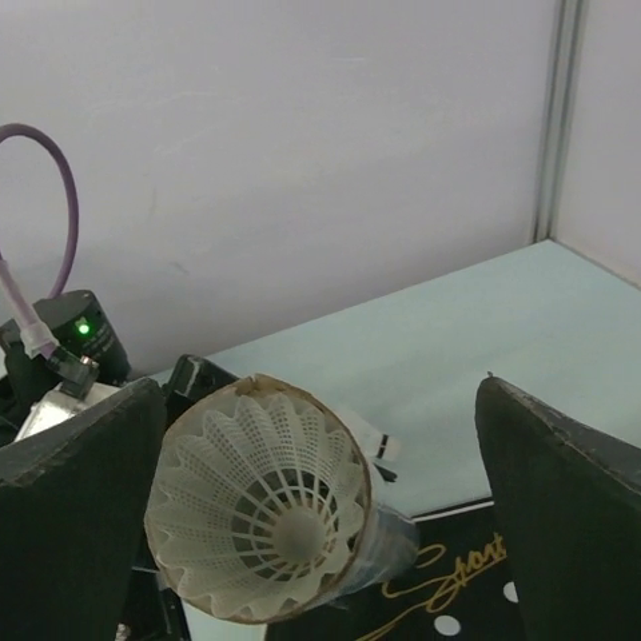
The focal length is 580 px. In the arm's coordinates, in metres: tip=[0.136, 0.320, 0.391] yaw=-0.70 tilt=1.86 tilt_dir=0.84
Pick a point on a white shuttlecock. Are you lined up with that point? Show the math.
White shuttlecock: pixel (261, 497)
Spot straight below the gripper: (330, 473)
Gap right in the image ≈ -0.024 m
Gap up in the image ≈ 0.008 m, ignoring height (the point only appears below the landing spot because of the viewpoint)
Image right, in the arm's axes = (cos(yaw), sin(yaw)) = (cos(-0.70), sin(-0.70)) = (0.765, -0.644)
Image up, in the arm's axes = (-sin(yaw), cos(yaw)) = (0.644, 0.765)
Move = gap right × image right + gap up × image up = -0.024 × (0.765, -0.644) + 0.008 × (0.644, 0.765) = (-0.013, 0.022) m
Target = tip + move = (0.136, 0.320) + (-0.013, 0.022) = (0.123, 0.342) m
Distance to move = √((-0.013)² + 0.022²) = 0.026 m
Lined up (within 0.02 m)? 0.026 ≥ 0.02, so no
